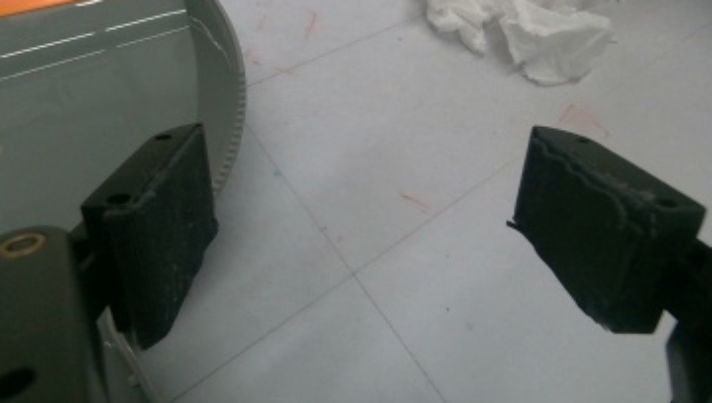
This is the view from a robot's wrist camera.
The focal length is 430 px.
**Question:** Distance of the spot at pixel column 62, row 322 relative to the dustpan seen at column 48, row 103 (cm)?
**Answer:** 13.7

**Question:** Compute the depth of the dustpan seen at column 48, row 103 in camera coordinates. Use cm.
**Answer:** 15.5

**Question:** What is the depth value of the spot at pixel column 58, row 18 (cm)?
**Answer:** 17.0

**Question:** Which of these two is further from the camera: the spot at pixel column 62, row 322, the spot at pixel column 337, row 4?
**Answer:** spot at pixel column 337, row 4

**Question:** What distance is the spot at pixel column 186, row 80 from the camera at (cm)?
**Answer:** 17.3

**Question:** Camera distance of the spot at pixel column 447, row 103 (cm)?
**Answer:** 20.2

**Question:** What's the distance from my viewpoint to the spot at pixel column 129, row 36 (cm)?
**Answer:** 17.6

